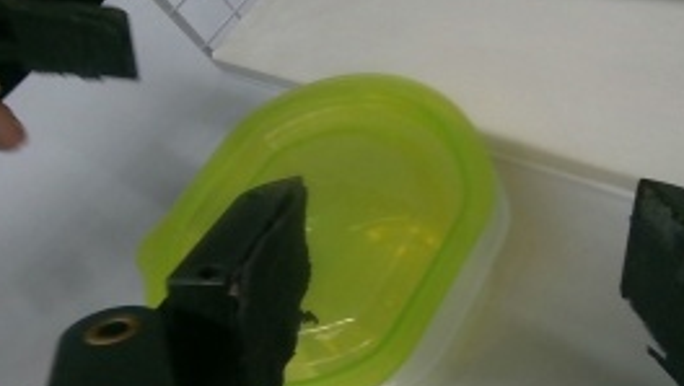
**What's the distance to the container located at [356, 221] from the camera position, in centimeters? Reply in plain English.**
The container located at [356, 221] appears at a camera distance of 16.1 centimeters.

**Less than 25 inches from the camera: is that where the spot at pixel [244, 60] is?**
yes

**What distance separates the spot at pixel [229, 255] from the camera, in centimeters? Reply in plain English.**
The z-distance from the camera to the spot at pixel [229, 255] is 7.6 centimeters.

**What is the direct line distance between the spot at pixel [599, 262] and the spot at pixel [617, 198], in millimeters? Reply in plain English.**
The actual distance between the spot at pixel [599, 262] and the spot at pixel [617, 198] is close to 25 millimeters.

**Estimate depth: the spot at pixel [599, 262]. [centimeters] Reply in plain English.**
The range from the camera to the spot at pixel [599, 262] is 17.3 centimeters.

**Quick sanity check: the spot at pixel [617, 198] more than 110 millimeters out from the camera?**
yes

